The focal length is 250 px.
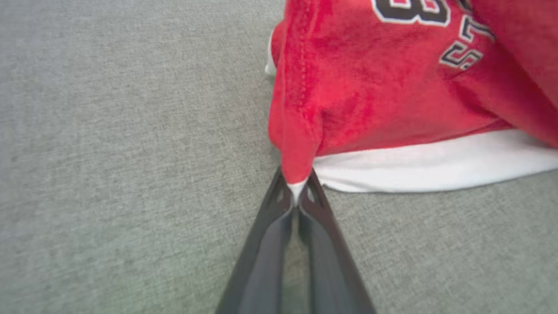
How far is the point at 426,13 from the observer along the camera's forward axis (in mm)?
86

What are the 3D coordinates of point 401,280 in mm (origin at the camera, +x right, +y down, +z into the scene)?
(45, 45, 87)

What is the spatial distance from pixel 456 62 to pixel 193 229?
0.397 ft

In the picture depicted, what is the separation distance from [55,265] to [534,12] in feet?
0.604

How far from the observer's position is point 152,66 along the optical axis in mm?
128

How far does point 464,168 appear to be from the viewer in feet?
0.379

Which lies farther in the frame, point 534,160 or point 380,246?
point 534,160

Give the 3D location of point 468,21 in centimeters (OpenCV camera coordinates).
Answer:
(7.3, -5.3, 9.0)

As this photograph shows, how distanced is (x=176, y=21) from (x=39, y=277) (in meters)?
0.146

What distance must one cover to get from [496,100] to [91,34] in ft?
0.701

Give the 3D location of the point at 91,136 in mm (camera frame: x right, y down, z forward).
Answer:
(-77, -8, 102)

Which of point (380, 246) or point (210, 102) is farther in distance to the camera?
point (210, 102)

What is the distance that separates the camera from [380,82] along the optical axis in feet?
0.304

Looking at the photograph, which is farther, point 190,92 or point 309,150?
point 190,92

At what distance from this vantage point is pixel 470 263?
94 millimetres

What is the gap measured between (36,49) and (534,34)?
228 millimetres

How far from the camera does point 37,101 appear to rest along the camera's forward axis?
0.356 ft

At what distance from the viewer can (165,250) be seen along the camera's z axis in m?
0.083

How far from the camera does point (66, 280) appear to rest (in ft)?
0.245

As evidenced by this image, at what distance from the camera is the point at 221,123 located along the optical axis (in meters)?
0.113

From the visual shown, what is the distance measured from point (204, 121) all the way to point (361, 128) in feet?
0.224
